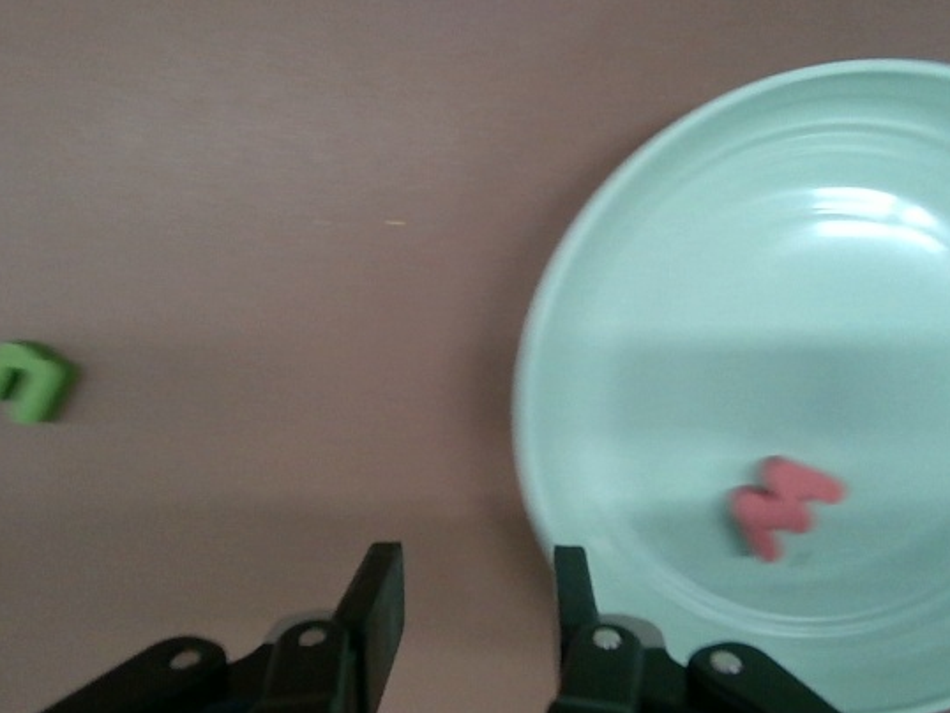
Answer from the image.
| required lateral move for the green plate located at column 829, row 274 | Right. |
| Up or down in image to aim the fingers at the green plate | Up. |
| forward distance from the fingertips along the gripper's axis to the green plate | 5.8 cm. |
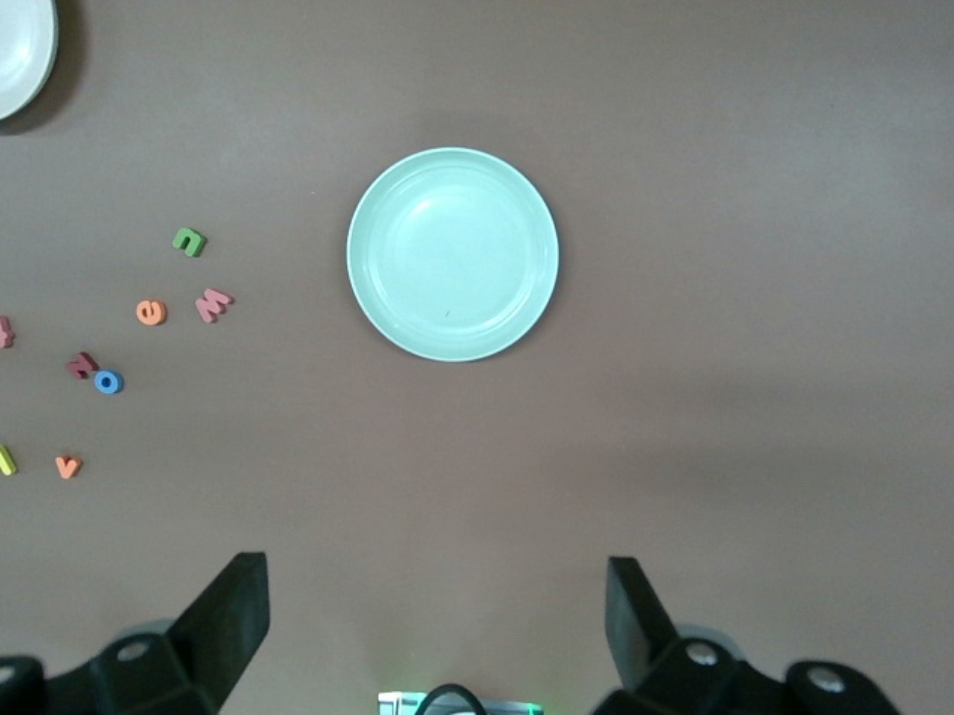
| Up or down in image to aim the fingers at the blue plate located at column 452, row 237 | Up. |
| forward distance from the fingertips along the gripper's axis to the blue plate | 41.1 cm. |
